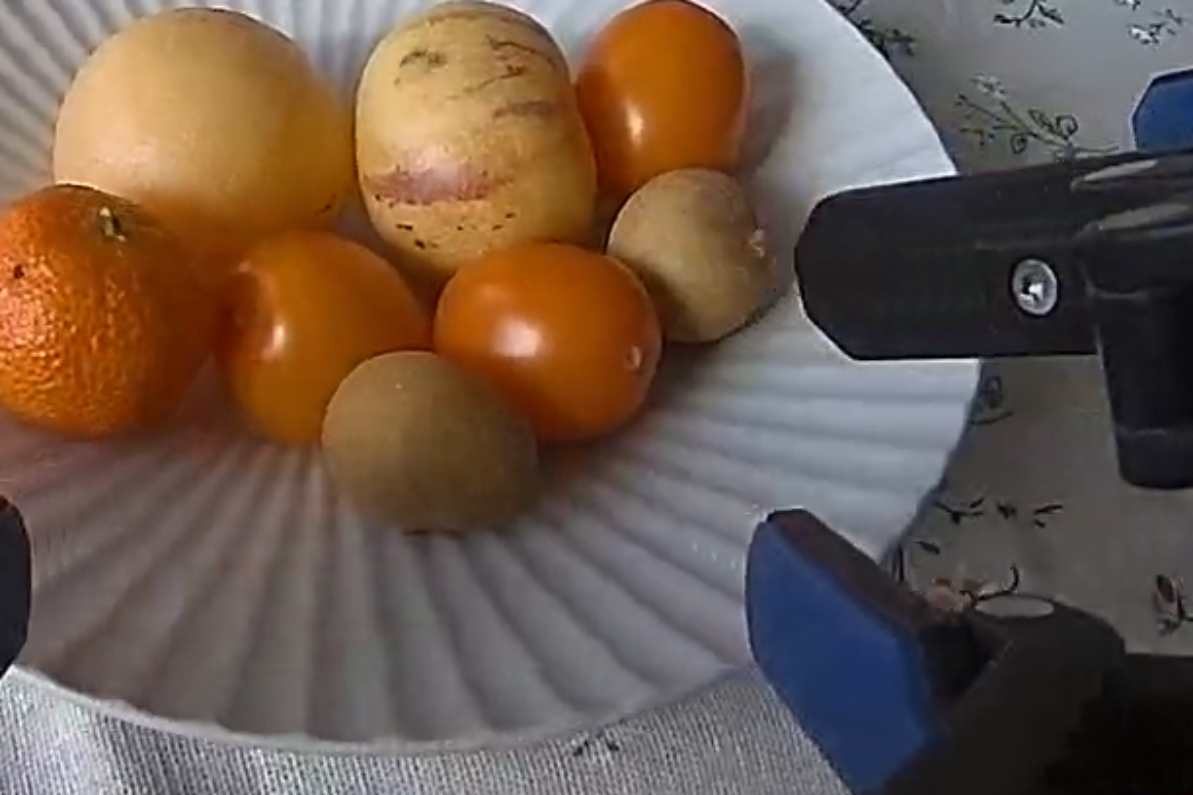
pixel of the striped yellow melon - (472, 133)
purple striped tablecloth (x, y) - Purple striped tablecloth not visible
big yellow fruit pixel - (205, 127)
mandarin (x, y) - (82, 306)
